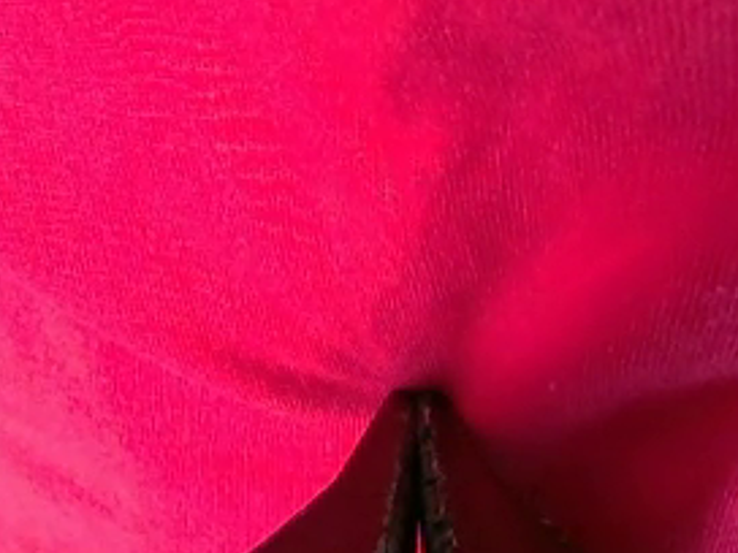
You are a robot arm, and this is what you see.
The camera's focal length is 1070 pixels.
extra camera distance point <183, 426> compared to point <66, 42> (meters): 0.02
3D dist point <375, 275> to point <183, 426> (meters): 0.04
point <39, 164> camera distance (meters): 0.14
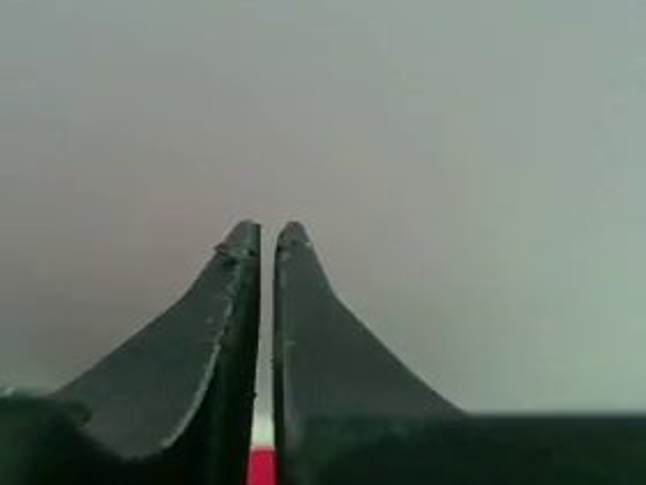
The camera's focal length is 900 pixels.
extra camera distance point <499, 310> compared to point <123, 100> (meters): 0.09
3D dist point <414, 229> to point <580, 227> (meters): 0.07
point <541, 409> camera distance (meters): 0.51
